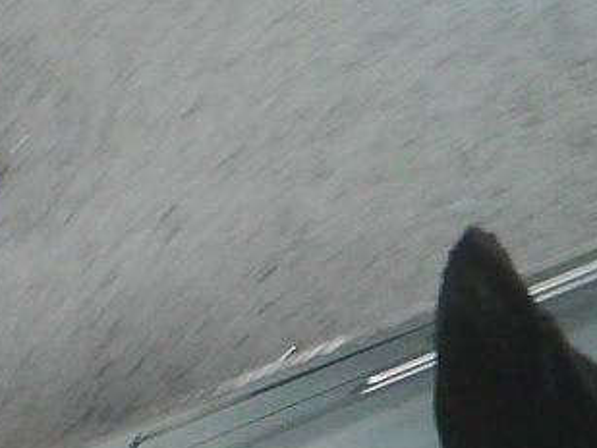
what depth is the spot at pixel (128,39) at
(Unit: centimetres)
approx. 34.6 cm
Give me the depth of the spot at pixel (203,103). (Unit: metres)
approx. 0.343 m
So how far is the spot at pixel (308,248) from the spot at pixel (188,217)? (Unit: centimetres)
approx. 4.3 cm
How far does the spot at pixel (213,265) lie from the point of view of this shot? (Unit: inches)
approx. 12.8 in
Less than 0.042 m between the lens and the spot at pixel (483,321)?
no
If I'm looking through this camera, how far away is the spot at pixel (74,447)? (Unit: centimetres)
approx. 29.9 cm
